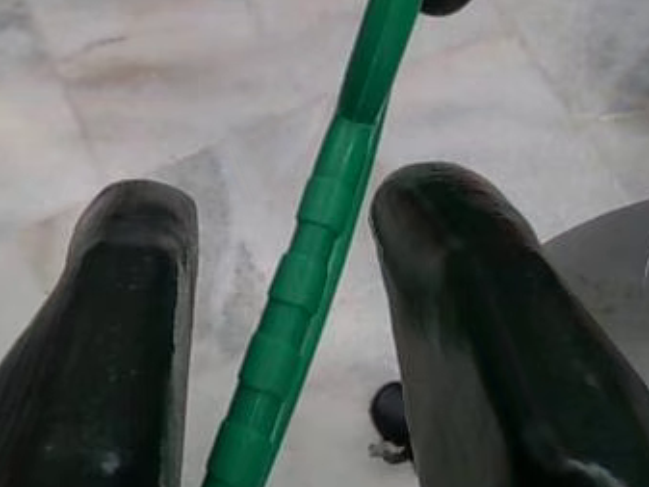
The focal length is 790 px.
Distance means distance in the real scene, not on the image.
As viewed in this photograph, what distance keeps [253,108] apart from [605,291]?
64.4 centimetres

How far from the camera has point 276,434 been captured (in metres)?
0.097

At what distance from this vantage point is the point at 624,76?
1.064 meters

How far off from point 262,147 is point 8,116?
1.035 ft

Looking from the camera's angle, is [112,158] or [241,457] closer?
[241,457]

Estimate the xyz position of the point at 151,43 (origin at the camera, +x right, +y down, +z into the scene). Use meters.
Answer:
(-0.224, -0.259, 0.980)

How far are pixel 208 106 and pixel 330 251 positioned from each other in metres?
0.883

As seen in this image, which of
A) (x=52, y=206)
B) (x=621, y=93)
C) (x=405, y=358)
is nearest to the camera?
(x=405, y=358)

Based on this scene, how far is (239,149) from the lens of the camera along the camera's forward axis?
943 millimetres

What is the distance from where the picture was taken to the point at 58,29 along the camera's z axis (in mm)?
970

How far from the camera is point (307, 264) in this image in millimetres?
103

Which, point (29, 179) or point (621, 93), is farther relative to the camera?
point (621, 93)

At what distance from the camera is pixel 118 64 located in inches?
37.88

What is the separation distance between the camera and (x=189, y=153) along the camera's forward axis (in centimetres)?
93.2

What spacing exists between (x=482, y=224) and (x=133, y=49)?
95.8 cm

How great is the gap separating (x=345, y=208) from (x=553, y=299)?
3.9cm

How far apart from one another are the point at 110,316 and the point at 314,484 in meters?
0.787

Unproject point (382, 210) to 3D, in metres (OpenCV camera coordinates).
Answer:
(0.007, -0.004, 0.097)

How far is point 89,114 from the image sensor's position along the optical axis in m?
0.933

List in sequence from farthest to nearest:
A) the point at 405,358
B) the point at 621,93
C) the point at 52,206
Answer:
1. the point at 621,93
2. the point at 52,206
3. the point at 405,358

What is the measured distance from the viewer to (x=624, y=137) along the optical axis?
1029 millimetres

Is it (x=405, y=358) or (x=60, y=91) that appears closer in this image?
(x=405, y=358)

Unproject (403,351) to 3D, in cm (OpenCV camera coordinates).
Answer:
(0.8, 1.2, 8.9)
